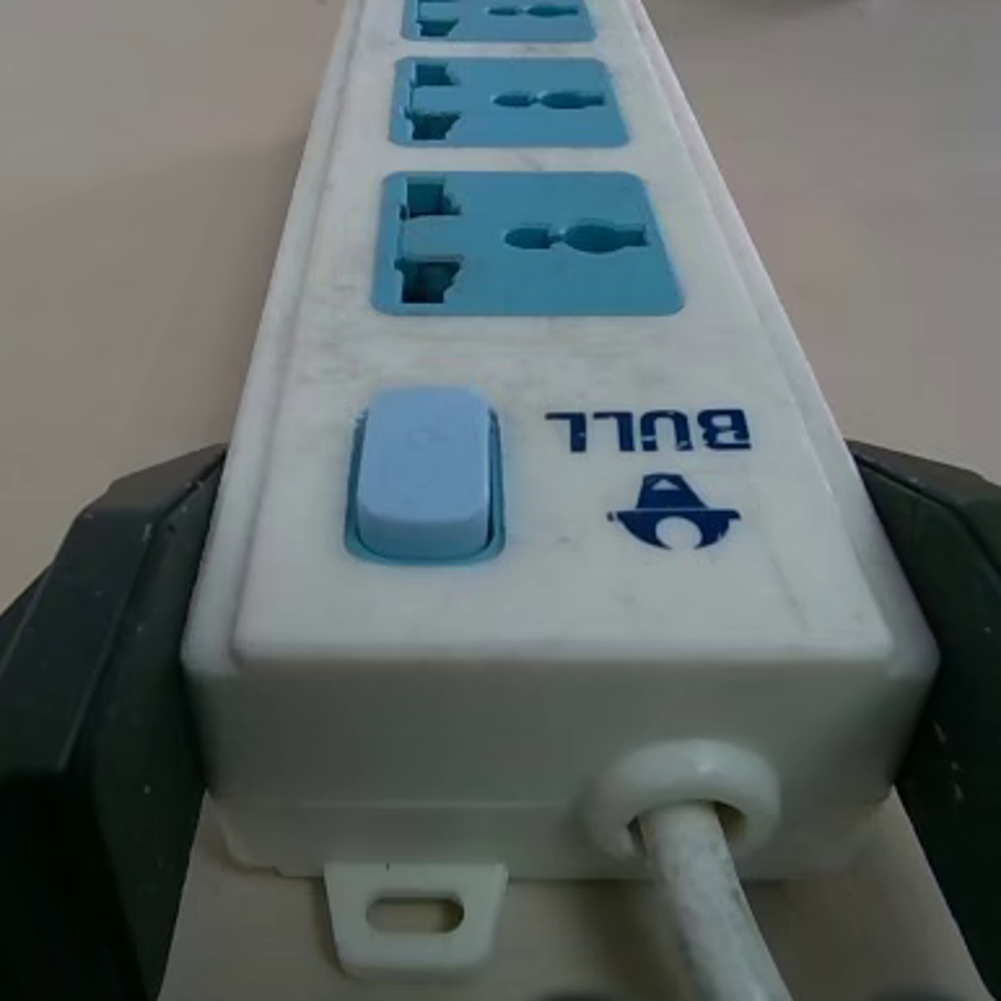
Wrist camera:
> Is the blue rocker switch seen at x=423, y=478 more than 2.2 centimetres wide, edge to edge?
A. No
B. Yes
A.
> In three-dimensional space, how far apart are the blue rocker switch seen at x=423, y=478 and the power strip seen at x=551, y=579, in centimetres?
1.3 centimetres.
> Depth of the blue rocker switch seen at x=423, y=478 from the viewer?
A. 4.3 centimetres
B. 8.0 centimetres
B.
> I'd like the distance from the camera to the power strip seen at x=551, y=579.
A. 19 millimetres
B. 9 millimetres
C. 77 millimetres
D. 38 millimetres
C.
